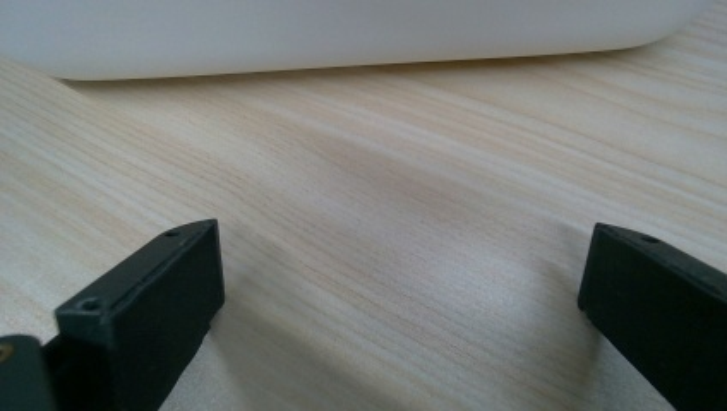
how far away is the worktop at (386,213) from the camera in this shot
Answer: 4.6 inches.
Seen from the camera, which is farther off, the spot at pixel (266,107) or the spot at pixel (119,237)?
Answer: The spot at pixel (266,107).
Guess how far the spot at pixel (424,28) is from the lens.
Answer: 4.8 inches.
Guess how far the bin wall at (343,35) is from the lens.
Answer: 4.9 inches.
